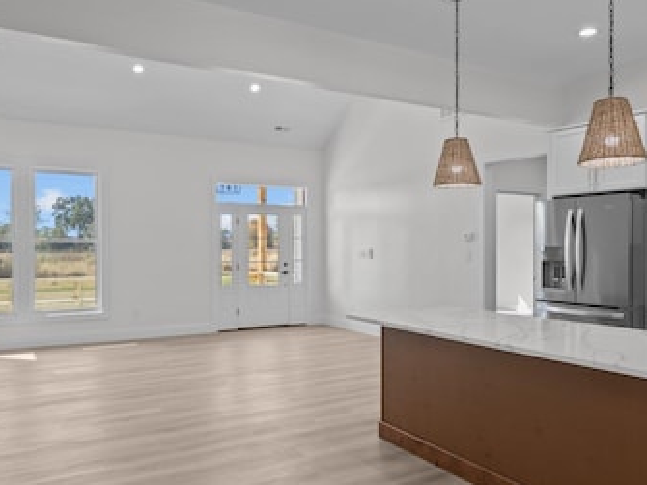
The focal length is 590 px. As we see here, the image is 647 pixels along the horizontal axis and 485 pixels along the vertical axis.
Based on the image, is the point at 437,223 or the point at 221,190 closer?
the point at 437,223

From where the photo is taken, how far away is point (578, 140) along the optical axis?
4800mm

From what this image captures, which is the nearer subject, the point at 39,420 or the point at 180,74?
the point at 39,420

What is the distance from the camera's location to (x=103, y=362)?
275 inches

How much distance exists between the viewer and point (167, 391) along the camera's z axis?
5521mm

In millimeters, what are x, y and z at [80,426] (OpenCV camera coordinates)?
(-1772, 1358, 4490)

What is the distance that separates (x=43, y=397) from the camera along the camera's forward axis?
540 cm

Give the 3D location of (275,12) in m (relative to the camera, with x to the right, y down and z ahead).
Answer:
(-0.32, -1.58, 4.22)

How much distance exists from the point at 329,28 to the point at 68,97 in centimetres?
473

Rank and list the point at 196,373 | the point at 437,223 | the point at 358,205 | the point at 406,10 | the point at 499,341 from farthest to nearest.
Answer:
1. the point at 358,205
2. the point at 437,223
3. the point at 196,373
4. the point at 406,10
5. the point at 499,341

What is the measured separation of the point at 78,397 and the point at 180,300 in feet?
12.4

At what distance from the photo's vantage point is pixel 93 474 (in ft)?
11.5

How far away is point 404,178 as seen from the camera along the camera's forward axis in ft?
27.0

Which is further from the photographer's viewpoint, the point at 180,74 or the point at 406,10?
the point at 180,74

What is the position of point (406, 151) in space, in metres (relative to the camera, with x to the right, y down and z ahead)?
(1.17, -1.24, 8.19)

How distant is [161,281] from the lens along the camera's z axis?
29.5ft

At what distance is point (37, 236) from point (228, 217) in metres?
2.65

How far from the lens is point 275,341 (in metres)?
8.41

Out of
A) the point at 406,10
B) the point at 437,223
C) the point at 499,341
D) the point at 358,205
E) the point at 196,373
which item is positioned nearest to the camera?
the point at 499,341

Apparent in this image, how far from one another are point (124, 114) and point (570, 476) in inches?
298

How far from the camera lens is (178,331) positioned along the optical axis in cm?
909

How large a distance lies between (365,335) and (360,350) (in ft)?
4.15

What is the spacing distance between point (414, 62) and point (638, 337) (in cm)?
305
